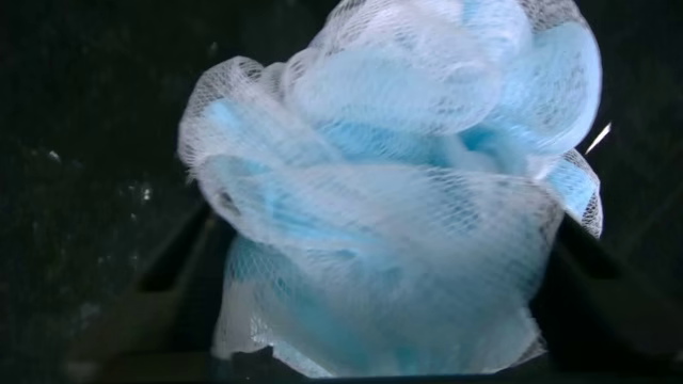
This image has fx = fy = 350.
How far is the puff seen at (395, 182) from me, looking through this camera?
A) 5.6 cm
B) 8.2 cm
B) 8.2 cm
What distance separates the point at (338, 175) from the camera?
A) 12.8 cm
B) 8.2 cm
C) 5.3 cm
B) 8.2 cm
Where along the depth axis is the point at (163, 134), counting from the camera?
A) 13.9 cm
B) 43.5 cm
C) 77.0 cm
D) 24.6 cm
A) 13.9 cm
